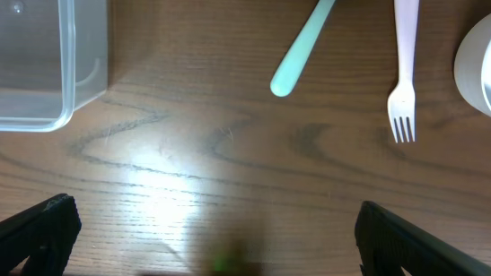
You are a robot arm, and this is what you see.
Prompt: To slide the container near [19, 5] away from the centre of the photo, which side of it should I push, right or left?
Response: right

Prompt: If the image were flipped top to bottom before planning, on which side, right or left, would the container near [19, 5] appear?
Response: left

